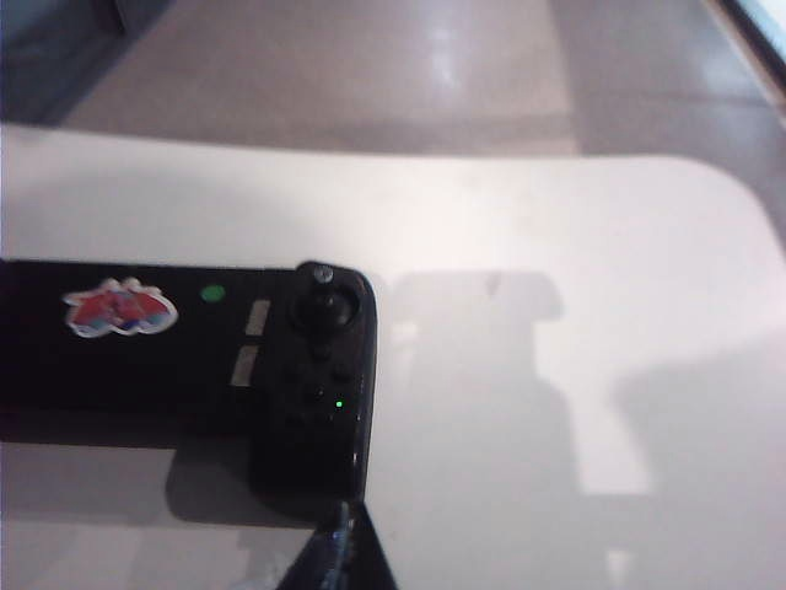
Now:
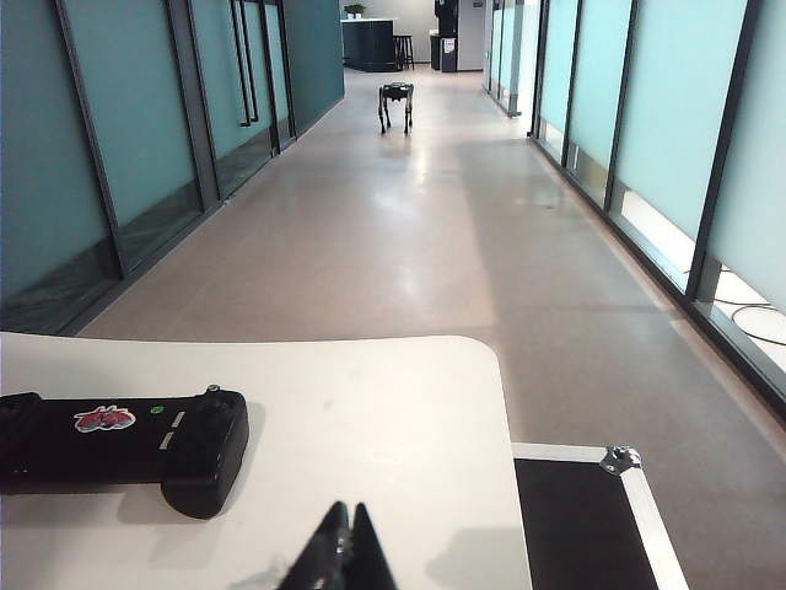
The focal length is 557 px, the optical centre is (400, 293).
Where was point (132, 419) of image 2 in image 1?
[170, 313]
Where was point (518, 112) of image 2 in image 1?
out of view
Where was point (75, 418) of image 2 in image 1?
[66, 304]
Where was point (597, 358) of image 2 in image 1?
hidden
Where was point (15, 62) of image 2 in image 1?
out of view
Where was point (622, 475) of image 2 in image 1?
out of view
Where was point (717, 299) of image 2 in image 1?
out of view
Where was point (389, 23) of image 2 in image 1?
out of view
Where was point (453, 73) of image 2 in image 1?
out of view
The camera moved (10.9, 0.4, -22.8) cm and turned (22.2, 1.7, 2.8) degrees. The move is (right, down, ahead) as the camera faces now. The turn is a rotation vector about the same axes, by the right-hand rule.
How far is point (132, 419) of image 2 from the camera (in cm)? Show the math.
Match in image 1: (170, 313)
Lens distortion: small
Corrected for the turn = (170, 313) rotated by (-22.2, -1.7, -2.8) degrees = (133, 560)
Disparity in y = 560 - 419 = 141 px
Pixels from centre = 560 - 293 = 267 px
Depth = (focal length · move down - pixels from centre · move ahead) / disparity = (557 · 0.4 - 267 · (-22.8)) / 141 = (222.8 - (-6087.6)) / 141 = 6310.4 / 141 = 44.8 cm
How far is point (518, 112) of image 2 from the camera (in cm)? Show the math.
Match in image 1: out of view, so can't triangulate
Depth by eye ≈ 565.4 cm
